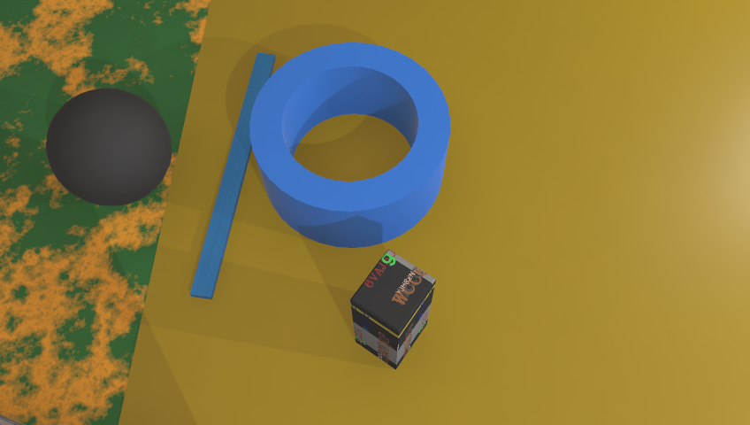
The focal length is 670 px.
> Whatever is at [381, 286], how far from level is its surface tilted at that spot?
Around 0°
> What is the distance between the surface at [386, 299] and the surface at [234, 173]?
Around 15.4 cm
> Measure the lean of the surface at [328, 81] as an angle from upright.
Around 0°
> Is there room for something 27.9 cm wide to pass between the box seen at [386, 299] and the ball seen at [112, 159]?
Nope
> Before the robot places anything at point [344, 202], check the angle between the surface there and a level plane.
Around 0°
